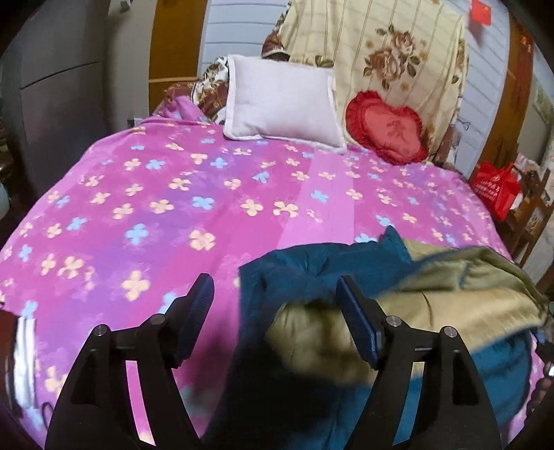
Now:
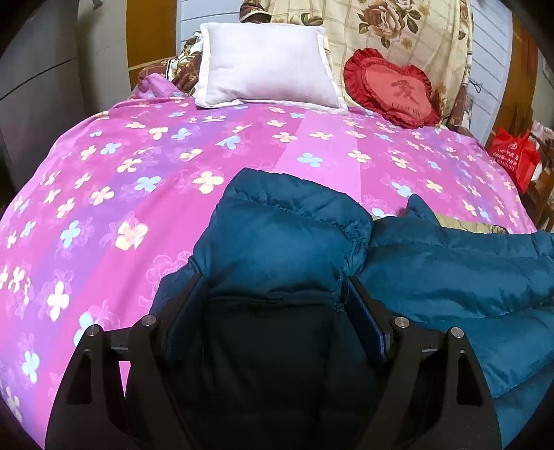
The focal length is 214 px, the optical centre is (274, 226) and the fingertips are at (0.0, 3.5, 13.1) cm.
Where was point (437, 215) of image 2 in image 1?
[406, 241]
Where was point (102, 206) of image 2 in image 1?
[165, 215]
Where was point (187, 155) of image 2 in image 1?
[230, 183]
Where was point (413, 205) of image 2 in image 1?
[389, 233]
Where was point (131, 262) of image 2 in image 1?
[208, 259]
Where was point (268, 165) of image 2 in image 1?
[291, 199]
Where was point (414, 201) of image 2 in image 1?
[389, 230]
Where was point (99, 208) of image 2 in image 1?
[162, 216]
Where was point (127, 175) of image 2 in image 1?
[181, 193]
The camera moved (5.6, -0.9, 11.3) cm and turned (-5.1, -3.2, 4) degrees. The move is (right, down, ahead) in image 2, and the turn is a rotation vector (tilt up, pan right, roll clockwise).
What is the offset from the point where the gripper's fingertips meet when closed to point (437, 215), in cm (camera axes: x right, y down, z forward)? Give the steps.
In image 1: (406, 241)
Lens distortion: too large to triangulate
Depth by eye ≈ 20.9 cm
Right of the camera ≈ 20.4 cm
Down from the camera ≈ -1.3 cm
Offset = (right, down, depth) − fingertips = (20.4, -1.3, 20.9) − (0.0, 3.5, 13.1) = (20.4, -4.8, 7.8) cm
Would closing now pinch that exact spot? no
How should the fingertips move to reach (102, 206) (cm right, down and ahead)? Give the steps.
In image 1: (165, 215)
Lens distortion: too large to triangulate
Depth by eye ≈ 20.0 cm
Right of the camera ≈ -21.2 cm
Down from the camera ≈ -2.5 cm
Offset = (right, down, depth) − fingertips = (-21.2, -2.5, 20.0) − (0.0, 3.5, 13.1) = (-21.2, -6.0, 6.9) cm
Would closing now pinch that exact spot? no
